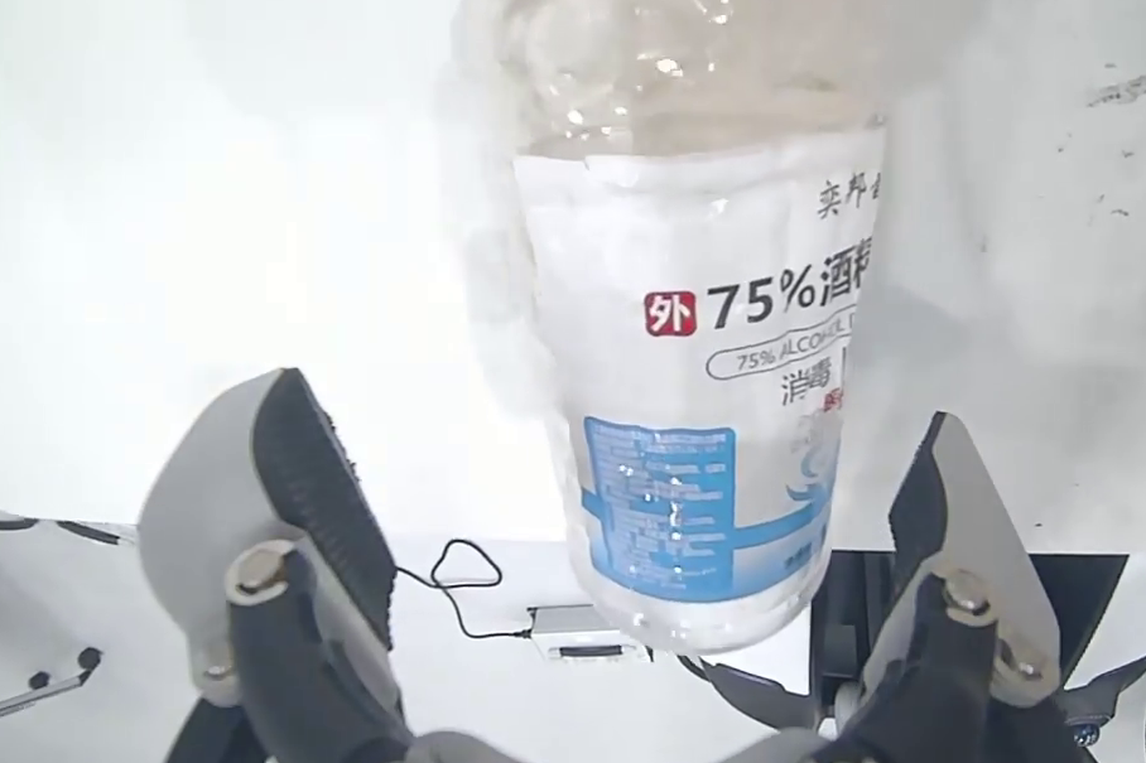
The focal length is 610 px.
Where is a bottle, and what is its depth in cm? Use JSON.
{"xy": [664, 34], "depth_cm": 7.3}
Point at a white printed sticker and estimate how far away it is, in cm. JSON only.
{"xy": [697, 288], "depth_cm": 8.6}
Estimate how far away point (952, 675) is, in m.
0.074
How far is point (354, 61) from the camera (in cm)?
12.9
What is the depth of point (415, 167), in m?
0.143
